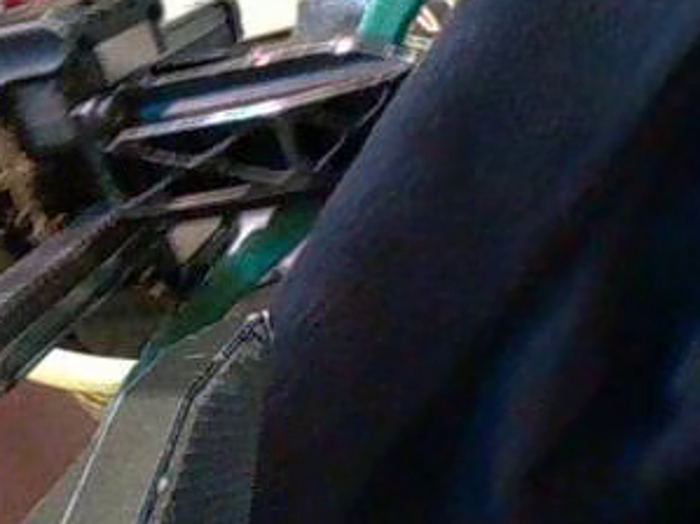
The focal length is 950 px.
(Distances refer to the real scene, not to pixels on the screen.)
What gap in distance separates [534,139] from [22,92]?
0.083m

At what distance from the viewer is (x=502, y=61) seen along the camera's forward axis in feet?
0.390

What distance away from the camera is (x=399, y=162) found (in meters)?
0.124

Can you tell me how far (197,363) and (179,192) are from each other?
68 millimetres

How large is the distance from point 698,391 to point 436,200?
0.048 meters

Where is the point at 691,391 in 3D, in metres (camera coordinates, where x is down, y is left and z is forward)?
(0.019, -0.050, 0.135)

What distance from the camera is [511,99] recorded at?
4.73 inches

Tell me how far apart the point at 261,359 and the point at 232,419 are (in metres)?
0.011

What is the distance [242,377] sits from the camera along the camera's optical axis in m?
0.098

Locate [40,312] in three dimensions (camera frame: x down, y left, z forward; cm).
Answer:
(0.7, 4.3, 14.1)

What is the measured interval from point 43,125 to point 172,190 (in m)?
0.023

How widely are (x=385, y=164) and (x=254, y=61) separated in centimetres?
3.8

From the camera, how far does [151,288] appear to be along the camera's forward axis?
170 mm

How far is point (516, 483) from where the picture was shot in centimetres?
14.6

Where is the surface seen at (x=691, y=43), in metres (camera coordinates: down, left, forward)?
(-0.027, -0.042, 0.111)

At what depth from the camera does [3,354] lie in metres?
0.134

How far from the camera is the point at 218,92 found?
6.03 inches

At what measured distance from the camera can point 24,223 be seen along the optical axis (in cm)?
16.4
